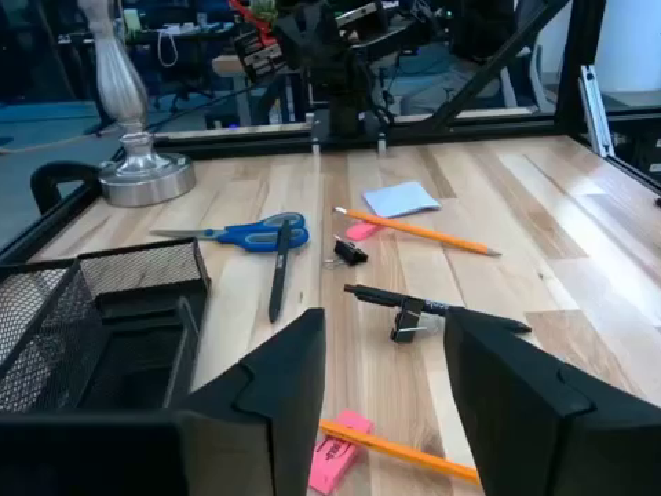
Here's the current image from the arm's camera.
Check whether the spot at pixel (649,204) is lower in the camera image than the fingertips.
no
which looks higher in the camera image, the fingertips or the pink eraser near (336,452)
the fingertips
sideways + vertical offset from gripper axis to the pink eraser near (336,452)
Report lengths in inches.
left 0.6 inches, then down 5.4 inches
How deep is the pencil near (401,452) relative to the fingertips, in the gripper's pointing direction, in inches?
3.8 inches
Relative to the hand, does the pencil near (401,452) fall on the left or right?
right
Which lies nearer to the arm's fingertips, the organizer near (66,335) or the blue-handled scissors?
the organizer
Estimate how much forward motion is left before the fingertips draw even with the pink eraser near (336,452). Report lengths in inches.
4.0 inches
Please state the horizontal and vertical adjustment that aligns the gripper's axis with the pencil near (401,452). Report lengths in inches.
right 0.8 inches, then down 5.2 inches
